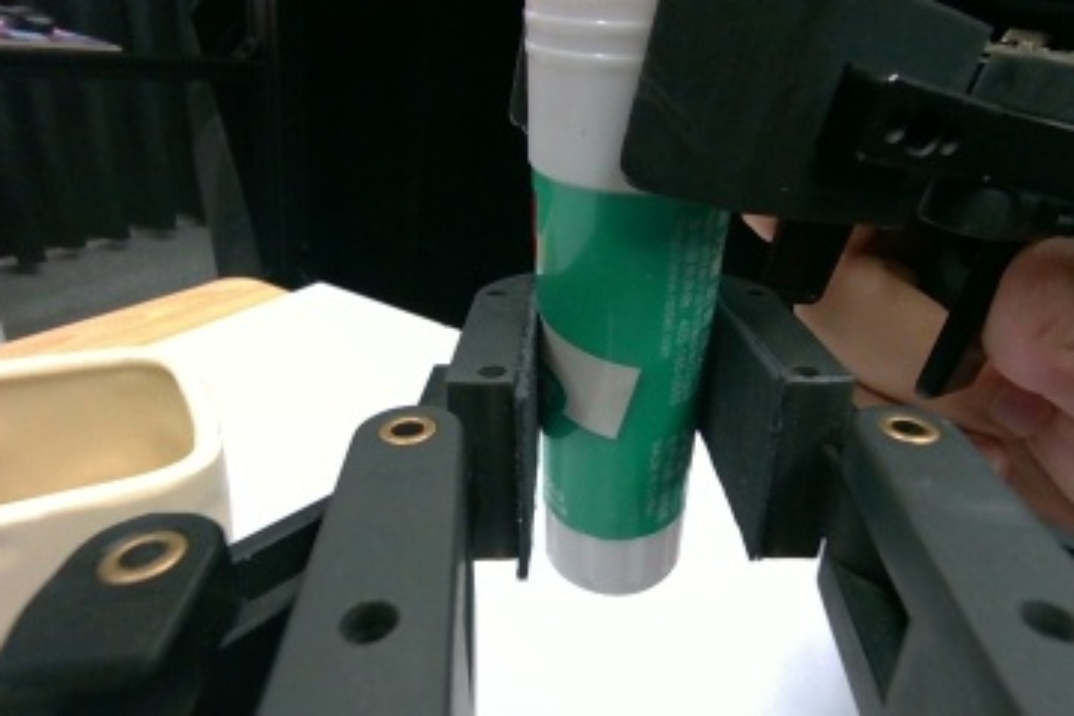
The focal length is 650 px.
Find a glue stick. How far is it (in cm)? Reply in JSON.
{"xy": [627, 243], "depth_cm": 8.1}
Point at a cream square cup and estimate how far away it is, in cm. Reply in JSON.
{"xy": [79, 431], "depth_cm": 21.4}
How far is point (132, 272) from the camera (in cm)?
203.8
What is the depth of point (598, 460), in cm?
9.9
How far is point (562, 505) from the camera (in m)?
0.11
